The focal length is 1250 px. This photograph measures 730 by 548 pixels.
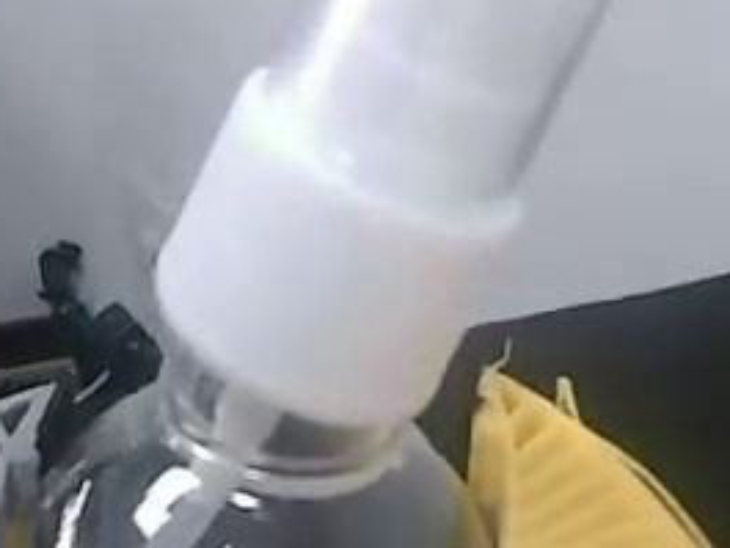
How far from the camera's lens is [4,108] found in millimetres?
1694

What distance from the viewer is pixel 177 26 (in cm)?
139.3

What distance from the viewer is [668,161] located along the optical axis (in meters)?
0.84

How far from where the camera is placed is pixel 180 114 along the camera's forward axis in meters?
1.43

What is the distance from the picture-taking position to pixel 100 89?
5.279 ft

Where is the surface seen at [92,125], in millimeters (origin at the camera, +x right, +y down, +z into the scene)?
(-368, -200, 1660)

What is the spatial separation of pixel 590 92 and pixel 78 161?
1000mm

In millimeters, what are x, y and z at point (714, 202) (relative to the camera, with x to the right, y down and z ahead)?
(219, -46, 816)

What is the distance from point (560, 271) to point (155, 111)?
696mm

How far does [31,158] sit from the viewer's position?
1.72 meters

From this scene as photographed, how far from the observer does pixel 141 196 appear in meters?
1.57

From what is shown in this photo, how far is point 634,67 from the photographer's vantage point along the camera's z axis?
2.782 ft

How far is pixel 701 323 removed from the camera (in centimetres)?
57.2

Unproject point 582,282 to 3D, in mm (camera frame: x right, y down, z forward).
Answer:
(155, 5, 925)
